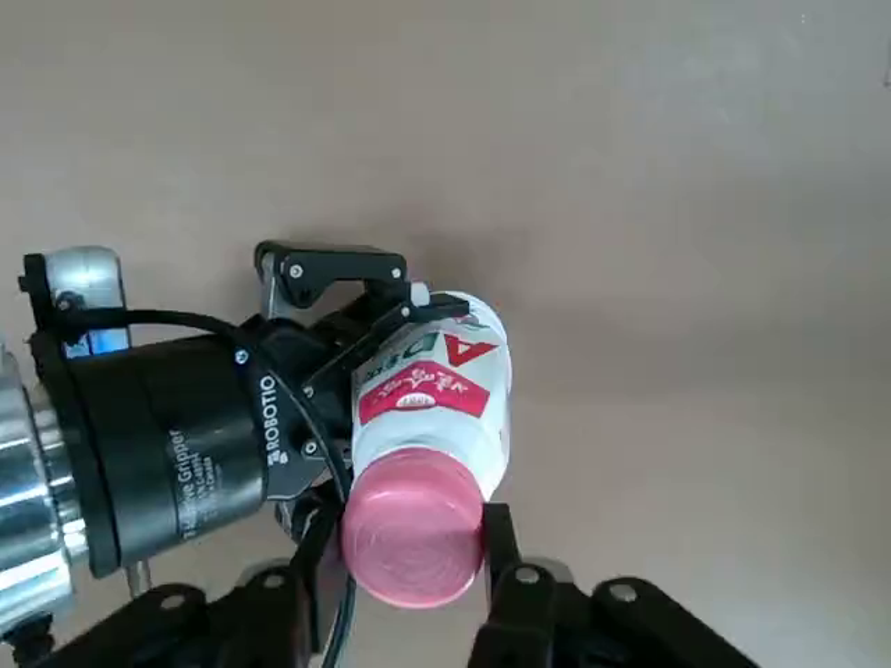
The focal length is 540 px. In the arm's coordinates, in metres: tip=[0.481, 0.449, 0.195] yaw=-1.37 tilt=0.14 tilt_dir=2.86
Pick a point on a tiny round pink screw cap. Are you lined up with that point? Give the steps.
Tiny round pink screw cap: pixel (409, 525)
Going straight down, the gripper lands at: (417, 525)
Offset right in the image ≈ -0.001 m
Offset up in the image ≈ 0.007 m
Image right, in the arm's axes = (cos(yaw), sin(yaw)) = (cos(-1.37), sin(-1.37)) = (0.199, -0.980)
Image up, in the arm's axes = (-sin(yaw), cos(yaw)) = (0.980, 0.199)
Move = offset right × image right + offset up × image up = -0.001 × (0.199, -0.980) + 0.007 × (0.980, 0.199) = (0.007, 0.002) m
Target = tip + move = (0.481, 0.449) + (0.007, 0.002) = (0.488, 0.451) m
Distance to move = √(0.007² + 0.002²) = 0.007 m
Lined up (within 0.02 m)? 0.007 < 0.02, so yes
